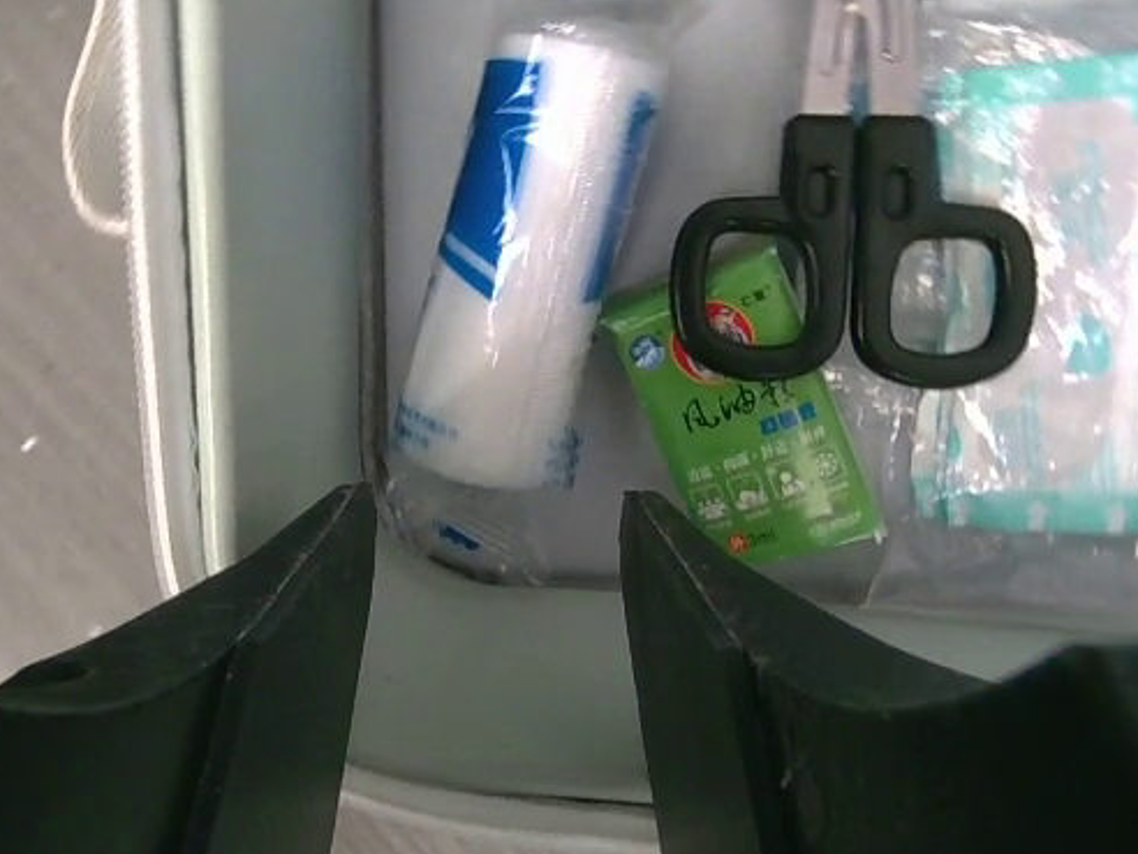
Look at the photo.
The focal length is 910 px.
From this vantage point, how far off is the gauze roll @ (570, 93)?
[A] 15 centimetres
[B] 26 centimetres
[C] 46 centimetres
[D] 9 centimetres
[A] 15 centimetres
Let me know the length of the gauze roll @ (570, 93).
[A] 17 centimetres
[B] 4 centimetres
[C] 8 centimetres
[C] 8 centimetres
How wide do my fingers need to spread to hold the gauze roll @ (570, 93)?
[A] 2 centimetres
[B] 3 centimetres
[B] 3 centimetres
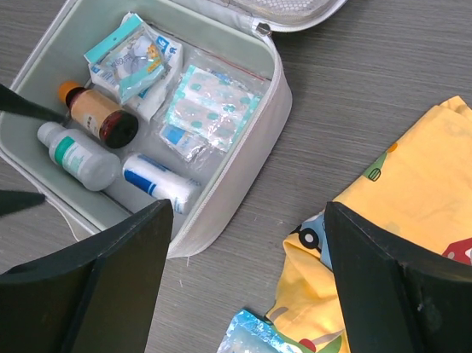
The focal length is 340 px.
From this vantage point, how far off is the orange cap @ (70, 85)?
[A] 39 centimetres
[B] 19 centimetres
[A] 39 centimetres
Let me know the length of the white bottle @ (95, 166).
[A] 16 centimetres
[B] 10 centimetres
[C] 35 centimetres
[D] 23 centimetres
[B] 10 centimetres
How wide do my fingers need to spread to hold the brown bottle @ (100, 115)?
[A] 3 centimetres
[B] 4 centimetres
[B] 4 centimetres
